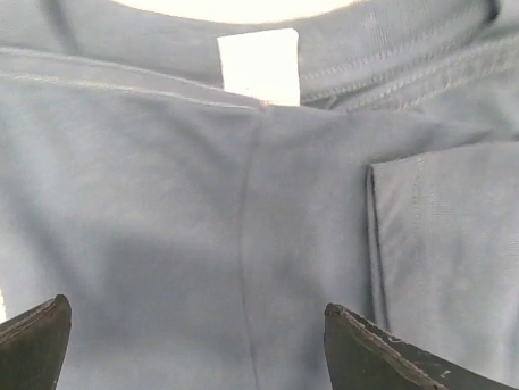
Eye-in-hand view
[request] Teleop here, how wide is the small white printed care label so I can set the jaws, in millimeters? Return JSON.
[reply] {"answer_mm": 28}
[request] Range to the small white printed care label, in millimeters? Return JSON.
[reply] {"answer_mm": 164}
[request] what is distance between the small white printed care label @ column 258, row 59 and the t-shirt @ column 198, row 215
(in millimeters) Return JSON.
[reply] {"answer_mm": 62}
